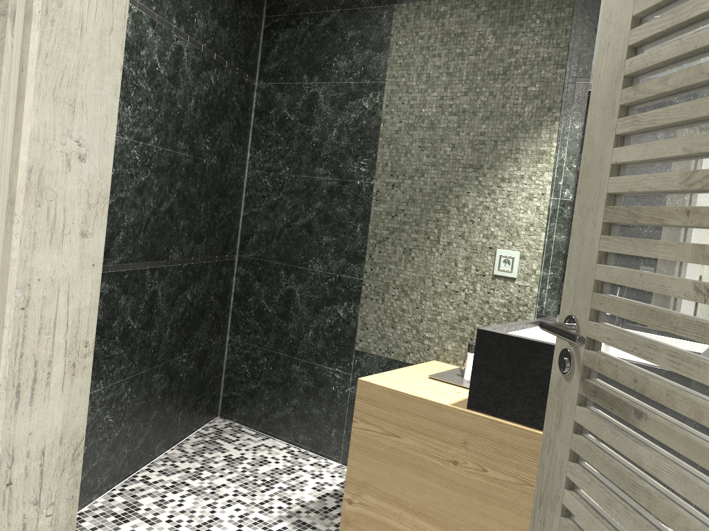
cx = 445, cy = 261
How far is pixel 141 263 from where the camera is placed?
2.84 metres

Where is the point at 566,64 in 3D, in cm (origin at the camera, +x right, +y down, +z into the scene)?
(57, -93, 285)

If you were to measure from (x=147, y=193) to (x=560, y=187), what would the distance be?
1928mm

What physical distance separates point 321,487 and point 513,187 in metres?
1.84

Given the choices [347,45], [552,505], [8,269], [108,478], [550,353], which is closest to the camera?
[8,269]

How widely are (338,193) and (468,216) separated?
88 cm

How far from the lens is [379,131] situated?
11.1 ft

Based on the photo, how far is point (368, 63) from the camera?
3.43 meters

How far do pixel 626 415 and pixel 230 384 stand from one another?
329cm

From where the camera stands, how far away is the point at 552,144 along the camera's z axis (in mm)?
2871

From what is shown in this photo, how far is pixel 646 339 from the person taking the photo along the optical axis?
1201mm

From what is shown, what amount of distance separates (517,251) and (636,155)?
1.69m

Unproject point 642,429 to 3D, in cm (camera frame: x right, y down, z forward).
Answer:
(37, 32, 115)

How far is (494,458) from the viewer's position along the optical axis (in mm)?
2288

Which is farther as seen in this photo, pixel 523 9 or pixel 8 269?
pixel 523 9

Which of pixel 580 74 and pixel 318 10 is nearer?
pixel 580 74

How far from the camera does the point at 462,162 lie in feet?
10.2

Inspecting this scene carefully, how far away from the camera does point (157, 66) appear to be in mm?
2758

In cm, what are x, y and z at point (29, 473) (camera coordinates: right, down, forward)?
(-49, 25, 71)

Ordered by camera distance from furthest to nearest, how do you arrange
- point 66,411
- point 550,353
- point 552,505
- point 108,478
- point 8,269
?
point 108,478 > point 550,353 > point 552,505 > point 66,411 > point 8,269

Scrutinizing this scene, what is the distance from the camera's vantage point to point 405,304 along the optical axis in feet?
10.7

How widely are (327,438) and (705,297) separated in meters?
2.91

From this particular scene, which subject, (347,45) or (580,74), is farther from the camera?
(347,45)
